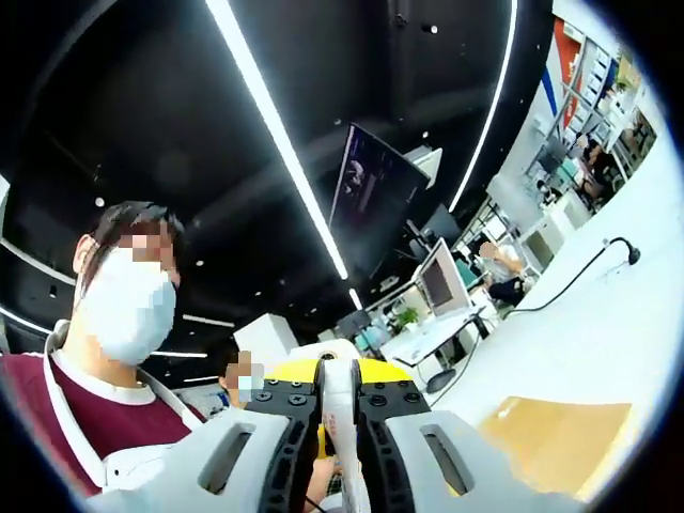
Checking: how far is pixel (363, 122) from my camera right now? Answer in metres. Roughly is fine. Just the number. 2.5
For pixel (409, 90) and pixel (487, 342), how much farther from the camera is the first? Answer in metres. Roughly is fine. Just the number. 1.6
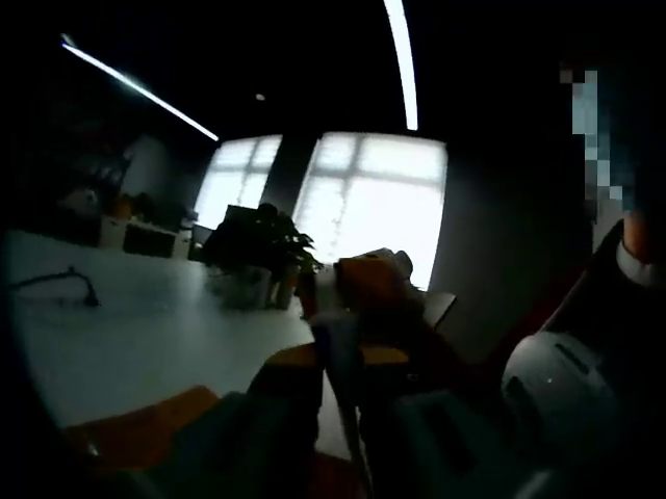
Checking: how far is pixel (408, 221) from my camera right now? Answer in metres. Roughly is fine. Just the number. 2.5
